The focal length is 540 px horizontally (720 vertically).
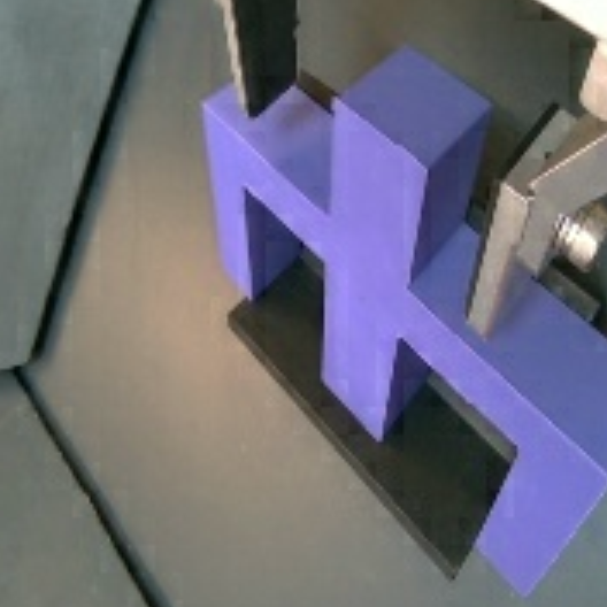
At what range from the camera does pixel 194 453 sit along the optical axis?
0.974 ft

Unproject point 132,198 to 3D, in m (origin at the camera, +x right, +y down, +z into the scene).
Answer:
(-0.100, -0.047, 0.322)

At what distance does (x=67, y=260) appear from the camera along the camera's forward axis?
0.356m

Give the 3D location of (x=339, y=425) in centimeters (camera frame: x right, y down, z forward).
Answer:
(1.4, 3.5, 20.8)

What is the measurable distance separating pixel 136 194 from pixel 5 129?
8.0 centimetres

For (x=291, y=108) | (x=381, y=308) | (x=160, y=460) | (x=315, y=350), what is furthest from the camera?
(x=160, y=460)

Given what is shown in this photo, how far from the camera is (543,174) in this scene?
99mm

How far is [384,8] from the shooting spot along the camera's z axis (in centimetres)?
23.4

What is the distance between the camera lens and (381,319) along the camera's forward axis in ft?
0.548

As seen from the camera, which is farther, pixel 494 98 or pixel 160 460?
pixel 160 460

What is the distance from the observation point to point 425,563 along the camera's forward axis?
0.226 meters

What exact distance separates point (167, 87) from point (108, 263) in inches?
3.48

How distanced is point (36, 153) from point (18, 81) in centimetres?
3.1

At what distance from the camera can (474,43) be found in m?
0.213

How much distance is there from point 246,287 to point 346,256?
3.09 inches

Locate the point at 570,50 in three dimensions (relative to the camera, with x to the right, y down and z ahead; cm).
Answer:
(10.0, -7.1, 19.3)

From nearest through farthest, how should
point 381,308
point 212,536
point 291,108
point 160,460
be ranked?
point 381,308 < point 291,108 < point 212,536 < point 160,460

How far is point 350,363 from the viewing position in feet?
0.636

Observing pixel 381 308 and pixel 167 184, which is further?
pixel 167 184

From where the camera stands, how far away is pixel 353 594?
0.803 ft

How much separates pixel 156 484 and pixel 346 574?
12.4cm

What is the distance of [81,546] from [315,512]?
15.6cm

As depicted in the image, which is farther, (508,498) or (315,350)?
(315,350)
